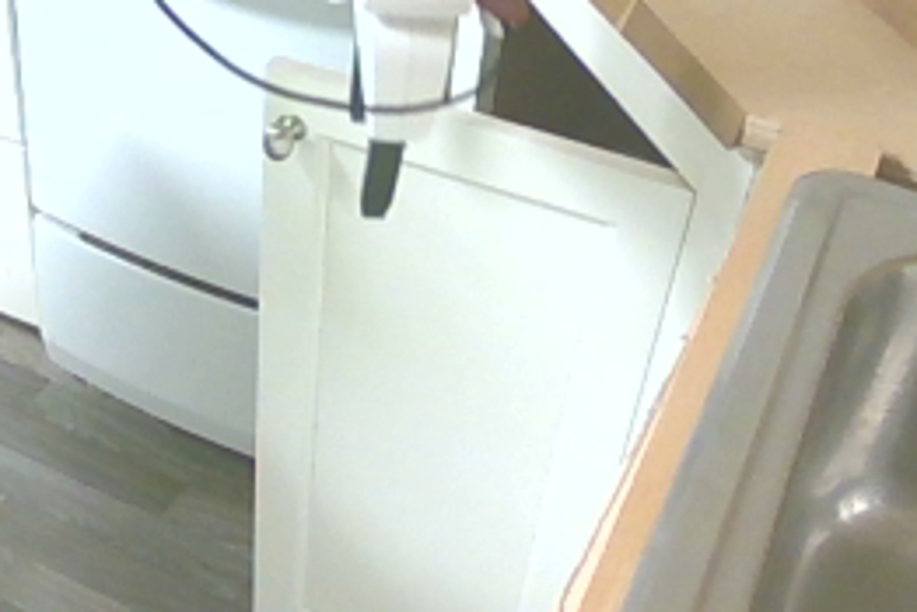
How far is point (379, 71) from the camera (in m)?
0.775
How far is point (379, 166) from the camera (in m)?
0.876
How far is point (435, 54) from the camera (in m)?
0.771
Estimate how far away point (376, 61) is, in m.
0.772
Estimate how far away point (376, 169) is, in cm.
87.8
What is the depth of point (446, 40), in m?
0.770
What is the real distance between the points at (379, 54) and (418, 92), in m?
0.033
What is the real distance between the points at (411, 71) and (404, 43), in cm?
1.7
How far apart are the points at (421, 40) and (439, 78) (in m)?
0.025
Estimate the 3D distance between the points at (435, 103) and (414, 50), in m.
0.036
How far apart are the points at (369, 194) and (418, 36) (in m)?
0.157
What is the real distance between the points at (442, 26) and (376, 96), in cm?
5.4
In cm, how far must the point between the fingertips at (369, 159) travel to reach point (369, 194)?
5.0
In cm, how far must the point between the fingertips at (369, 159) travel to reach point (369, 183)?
5.5
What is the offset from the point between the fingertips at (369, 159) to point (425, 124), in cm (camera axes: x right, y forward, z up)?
2.5, -14.6, 1.5
